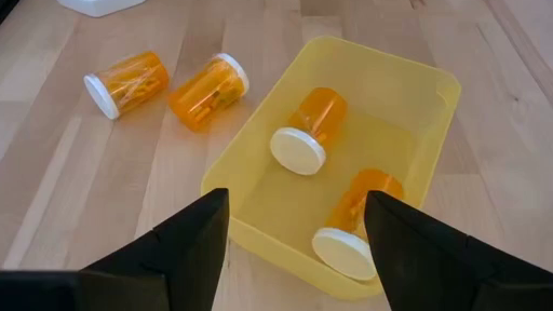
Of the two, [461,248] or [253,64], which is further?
[253,64]

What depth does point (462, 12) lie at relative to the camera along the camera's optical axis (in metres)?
0.439

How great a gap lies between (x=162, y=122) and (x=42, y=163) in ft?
0.365

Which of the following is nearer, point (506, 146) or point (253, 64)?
point (506, 146)

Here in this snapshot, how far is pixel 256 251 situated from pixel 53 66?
1.054 feet

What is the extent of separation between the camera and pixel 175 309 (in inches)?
2.56

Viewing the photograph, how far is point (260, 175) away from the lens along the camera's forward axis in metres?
0.297

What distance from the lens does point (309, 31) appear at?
41.7cm

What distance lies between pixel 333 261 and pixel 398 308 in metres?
0.156

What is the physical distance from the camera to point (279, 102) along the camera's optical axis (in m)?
0.286

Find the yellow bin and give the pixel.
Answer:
(426, 149)

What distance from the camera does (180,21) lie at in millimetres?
432

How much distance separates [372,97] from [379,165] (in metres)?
0.064

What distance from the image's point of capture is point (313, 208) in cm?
28.1

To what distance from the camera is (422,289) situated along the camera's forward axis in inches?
2.90

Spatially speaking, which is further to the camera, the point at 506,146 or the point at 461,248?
the point at 506,146

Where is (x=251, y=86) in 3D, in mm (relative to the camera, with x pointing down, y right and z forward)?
(-72, -27, 363)

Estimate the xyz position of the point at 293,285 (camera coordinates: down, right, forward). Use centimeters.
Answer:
(9.1, 1.1, 24.8)
